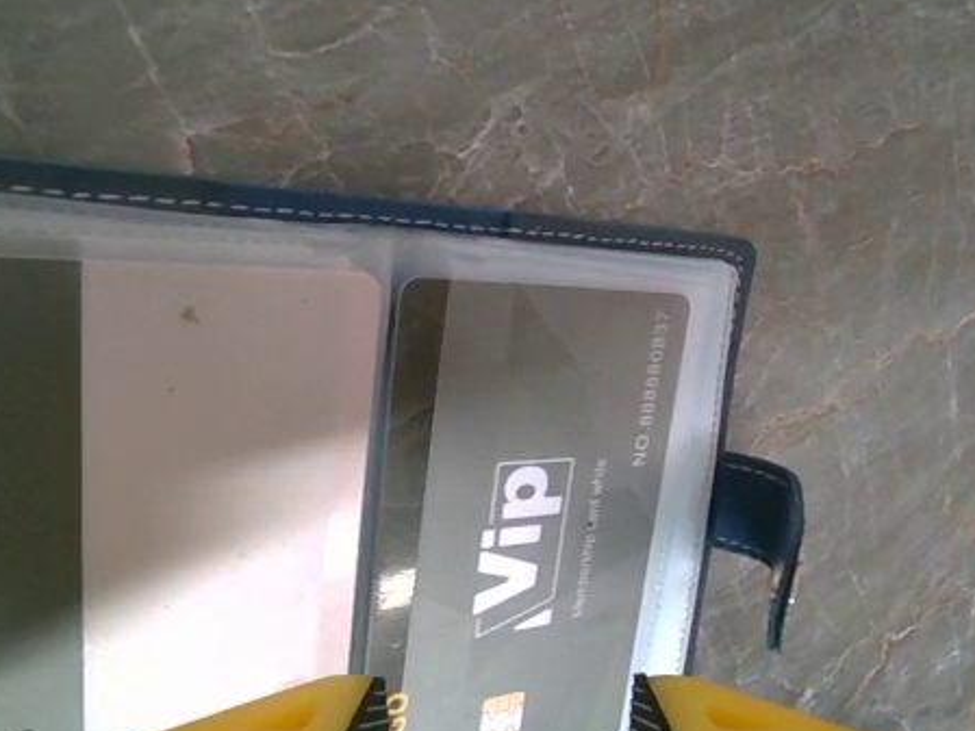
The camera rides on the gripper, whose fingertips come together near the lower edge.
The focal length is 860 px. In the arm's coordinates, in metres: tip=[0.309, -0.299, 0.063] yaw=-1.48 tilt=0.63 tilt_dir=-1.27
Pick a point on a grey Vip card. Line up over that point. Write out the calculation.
Grey Vip card: at (530, 528)
Spot straight below the gripper: (355, 572)
Error right in the picture ≈ 0.030 m
Error up in the picture ≈ -0.002 m
Picture right, in the arm's axes = (cos(yaw), sin(yaw)) = (cos(-1.48), sin(-1.48)) = (0.091, -0.996)
Picture up, in the arm's axes = (-sin(yaw), cos(yaw)) = (0.996, 0.091)
Move = error right × picture right + error up × picture up = 0.030 × (0.091, -0.996) + (-0.002) × (0.996, 0.091) = (0.001, -0.030) m
Goal = tip + move = (0.309, -0.299) + (0.001, -0.030) = (0.310, -0.329) m
Length of the move = √(0.001² + (-0.030)²) = 0.030 m
Lined up before the move (within 0.02 m)? 0.030 ≥ 0.02, so no
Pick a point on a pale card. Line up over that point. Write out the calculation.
Pale card: at (183, 506)
Spot straight below the gripper: (355, 572)
Error right in the picture ≈ -0.022 m
Error up in the picture ≈ 0.016 m
Picture right, in the arm's axes = (cos(yaw), sin(yaw)) = (cos(-1.48), sin(-1.48)) = (0.091, -0.996)
Picture up, in the arm's axes = (-sin(yaw), cos(yaw)) = (0.996, 0.091)
Move = error right × picture right + error up × picture up = -0.022 × (0.091, -0.996) + 0.016 × (0.996, 0.091) = (0.014, 0.023) m
Goal = tip + move = (0.309, -0.299) + (0.014, 0.023) = (0.323, -0.276) m
Length of the move = √(0.014² + 0.023²) = 0.027 m
Lined up before the move (within 0.02 m)? 0.027 ≥ 0.02, so no
